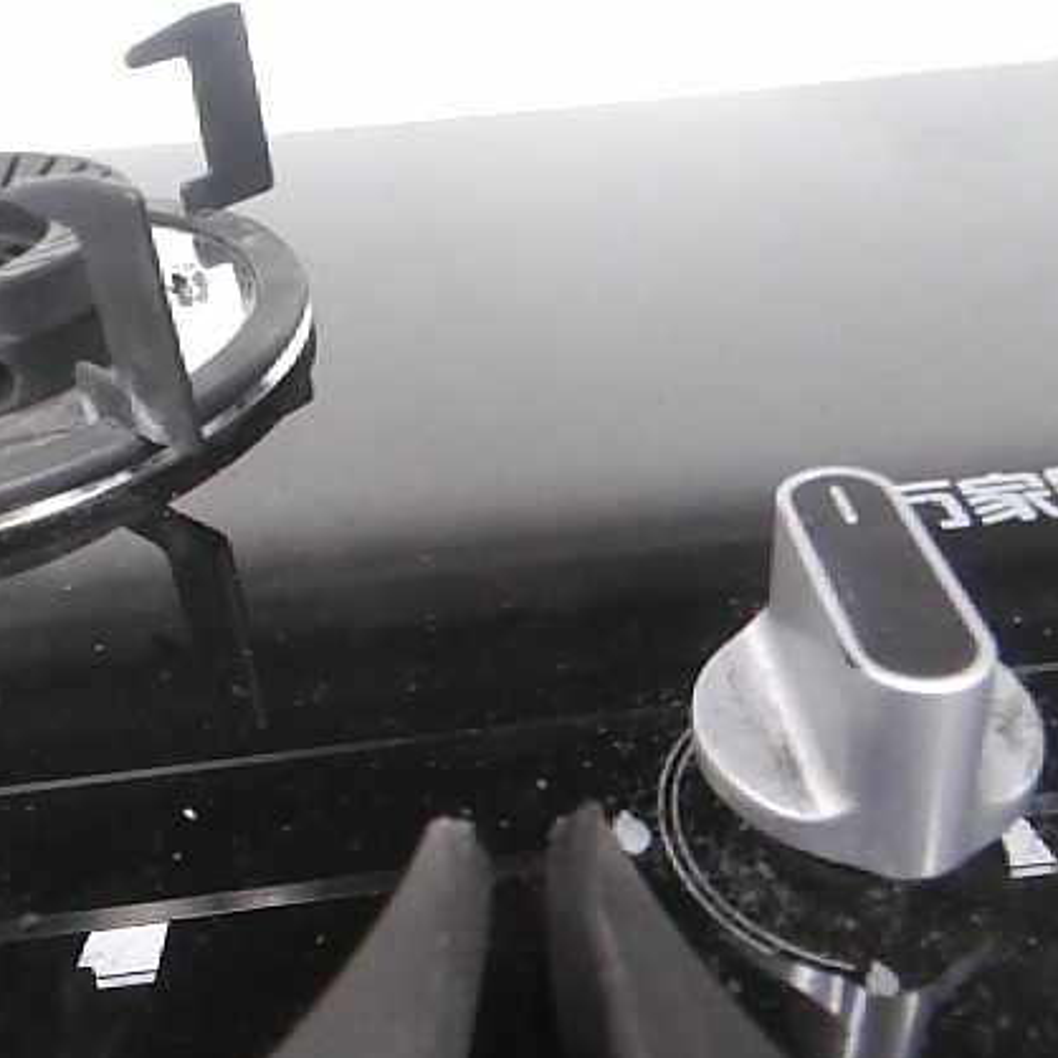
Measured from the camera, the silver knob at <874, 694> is 13 centimeters away.
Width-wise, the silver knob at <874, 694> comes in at 4 centimeters.
